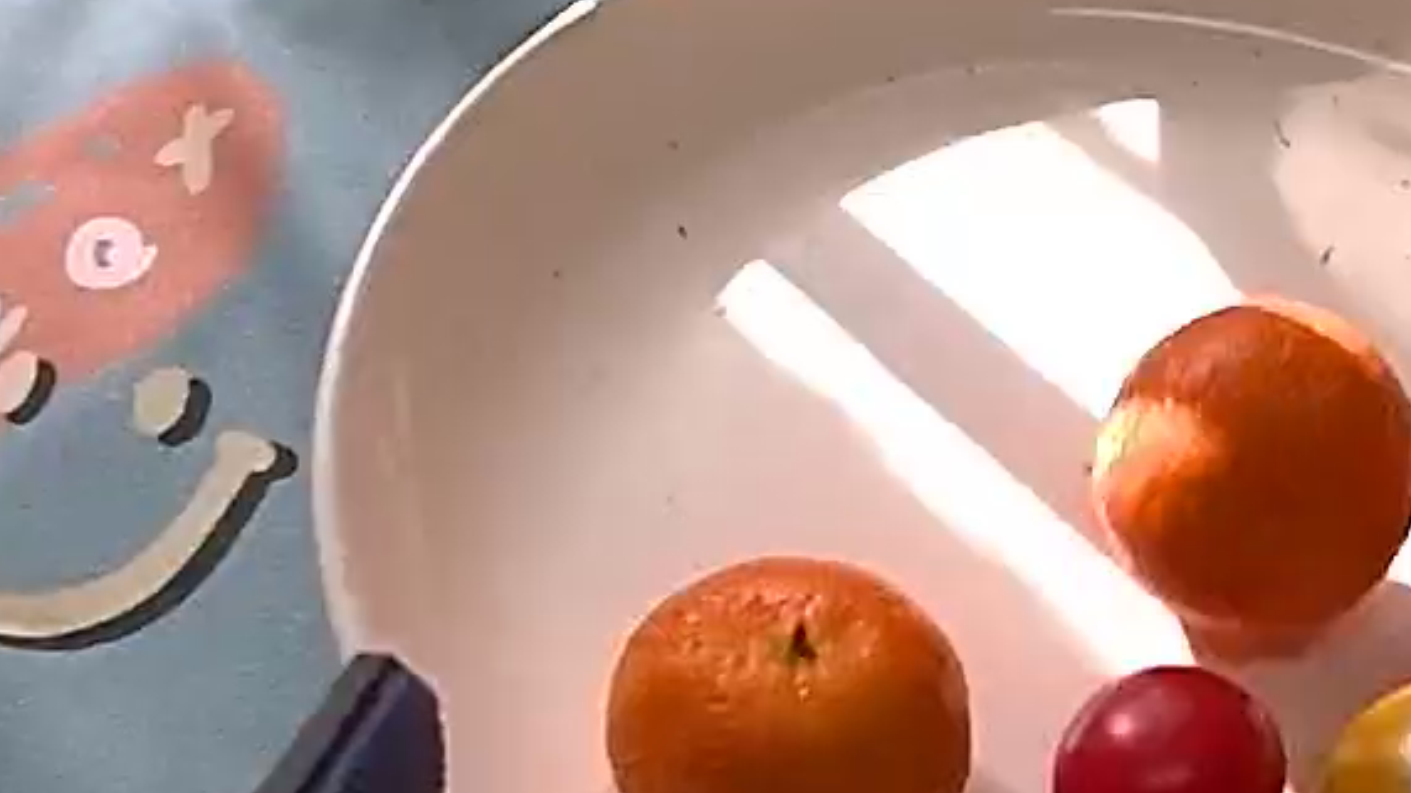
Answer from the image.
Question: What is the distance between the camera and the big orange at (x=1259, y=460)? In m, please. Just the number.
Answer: 0.189

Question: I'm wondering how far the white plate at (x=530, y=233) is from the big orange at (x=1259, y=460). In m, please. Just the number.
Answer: 0.127

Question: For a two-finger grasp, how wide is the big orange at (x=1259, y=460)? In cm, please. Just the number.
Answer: 4.4

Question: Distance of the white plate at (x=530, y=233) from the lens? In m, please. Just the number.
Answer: 0.248

